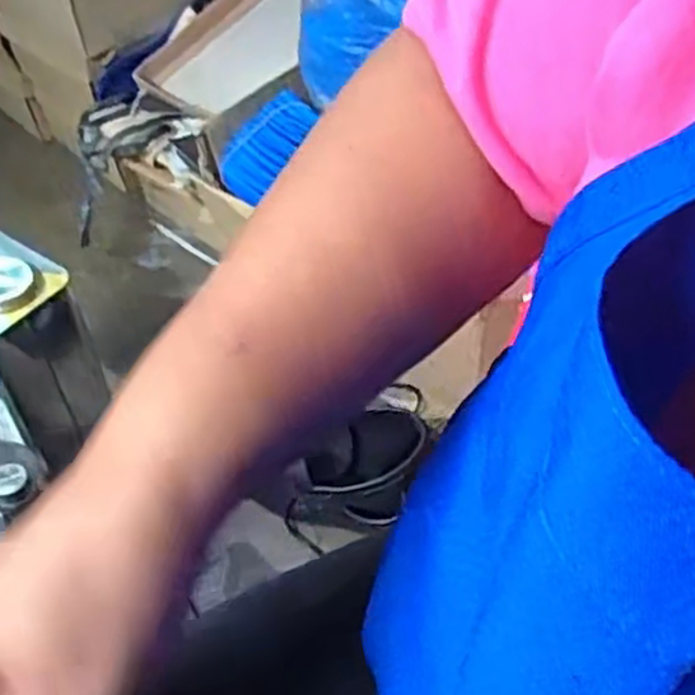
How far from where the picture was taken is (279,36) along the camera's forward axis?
3.627 ft

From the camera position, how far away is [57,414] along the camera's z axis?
2.895ft

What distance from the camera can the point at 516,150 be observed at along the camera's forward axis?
278mm

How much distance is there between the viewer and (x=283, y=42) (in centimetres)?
111.1

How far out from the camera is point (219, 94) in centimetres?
107.6

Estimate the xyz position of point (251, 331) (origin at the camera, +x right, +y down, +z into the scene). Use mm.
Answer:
(-28, -4, 257)

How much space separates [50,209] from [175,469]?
97.3 cm

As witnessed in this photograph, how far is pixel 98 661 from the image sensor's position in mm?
222

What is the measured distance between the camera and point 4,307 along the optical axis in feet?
2.437

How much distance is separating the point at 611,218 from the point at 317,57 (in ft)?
2.320

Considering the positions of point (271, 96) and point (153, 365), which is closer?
point (153, 365)

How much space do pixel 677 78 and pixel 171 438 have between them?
0.158 meters

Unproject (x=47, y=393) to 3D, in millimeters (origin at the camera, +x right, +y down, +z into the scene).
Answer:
(-295, 49, 869)

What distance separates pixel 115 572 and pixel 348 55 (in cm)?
68.2

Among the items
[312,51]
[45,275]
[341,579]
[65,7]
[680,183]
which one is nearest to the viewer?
[680,183]

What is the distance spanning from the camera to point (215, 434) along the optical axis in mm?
248

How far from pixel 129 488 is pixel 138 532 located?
1.3 centimetres

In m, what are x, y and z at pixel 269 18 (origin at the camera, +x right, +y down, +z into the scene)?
(-0.092, -0.400, 1.103)

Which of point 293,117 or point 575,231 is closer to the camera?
point 575,231

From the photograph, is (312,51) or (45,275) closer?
(45,275)

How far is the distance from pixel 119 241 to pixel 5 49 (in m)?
0.276

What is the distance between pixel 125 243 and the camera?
1.105 m

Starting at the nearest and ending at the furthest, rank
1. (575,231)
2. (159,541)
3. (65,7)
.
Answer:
(575,231) < (159,541) < (65,7)
